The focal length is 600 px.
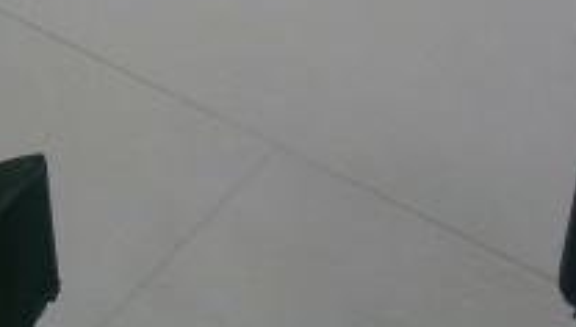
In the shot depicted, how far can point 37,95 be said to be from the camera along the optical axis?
0.220 meters

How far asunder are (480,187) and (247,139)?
0.243ft

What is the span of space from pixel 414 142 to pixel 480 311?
0.060 meters

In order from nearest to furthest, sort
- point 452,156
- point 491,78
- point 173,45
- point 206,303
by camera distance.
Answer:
1. point 206,303
2. point 452,156
3. point 491,78
4. point 173,45

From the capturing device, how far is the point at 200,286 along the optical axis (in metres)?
0.164

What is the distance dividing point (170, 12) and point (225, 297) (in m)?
0.139

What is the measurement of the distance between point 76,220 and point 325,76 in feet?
0.330

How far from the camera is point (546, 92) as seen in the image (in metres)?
0.210

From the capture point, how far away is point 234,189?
0.186 metres

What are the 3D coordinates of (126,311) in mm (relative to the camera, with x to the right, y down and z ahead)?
(-44, 40, 159)

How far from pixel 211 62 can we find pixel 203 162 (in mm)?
51

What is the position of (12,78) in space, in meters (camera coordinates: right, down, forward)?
(-0.107, -0.033, 0.227)

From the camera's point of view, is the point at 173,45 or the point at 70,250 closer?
the point at 70,250

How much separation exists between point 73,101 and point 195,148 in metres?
0.055

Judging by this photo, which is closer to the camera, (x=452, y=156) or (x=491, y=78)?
(x=452, y=156)

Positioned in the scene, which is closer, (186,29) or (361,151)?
(361,151)

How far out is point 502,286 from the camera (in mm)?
161

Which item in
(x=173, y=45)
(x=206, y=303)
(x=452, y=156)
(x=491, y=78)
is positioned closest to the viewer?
(x=206, y=303)

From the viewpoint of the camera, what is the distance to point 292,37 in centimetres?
23.6

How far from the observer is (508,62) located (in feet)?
0.724

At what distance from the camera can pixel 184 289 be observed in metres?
0.163

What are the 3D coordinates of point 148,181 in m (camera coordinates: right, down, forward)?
(-0.045, 0.006, 0.190)

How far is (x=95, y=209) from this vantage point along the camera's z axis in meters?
0.183
